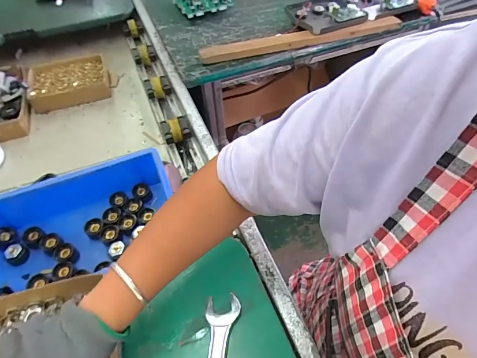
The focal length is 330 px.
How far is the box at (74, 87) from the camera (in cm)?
80.2
